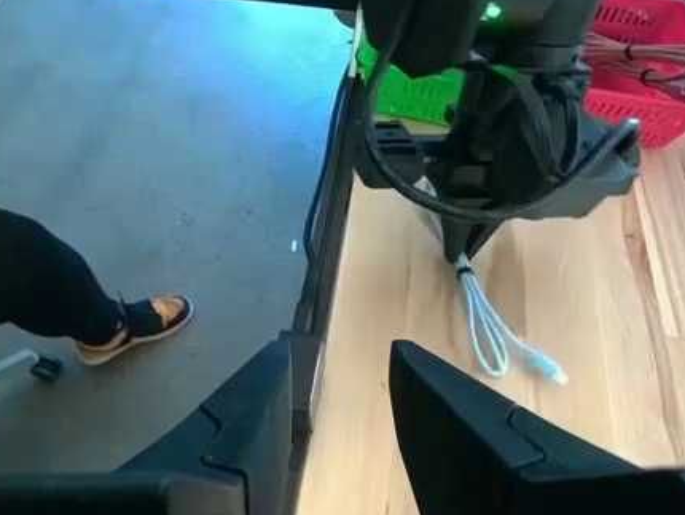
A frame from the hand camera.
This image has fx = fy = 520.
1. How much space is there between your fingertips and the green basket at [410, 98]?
0.377 m
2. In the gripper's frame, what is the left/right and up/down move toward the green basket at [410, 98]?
right by 0.084 m, then up by 0.041 m
